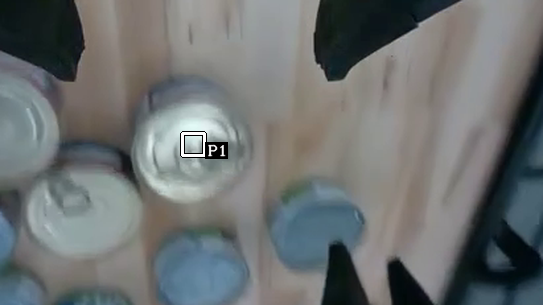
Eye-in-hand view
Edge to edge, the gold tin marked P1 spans 8.0 centimeters.
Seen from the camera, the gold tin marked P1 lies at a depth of 30.0 centimeters.
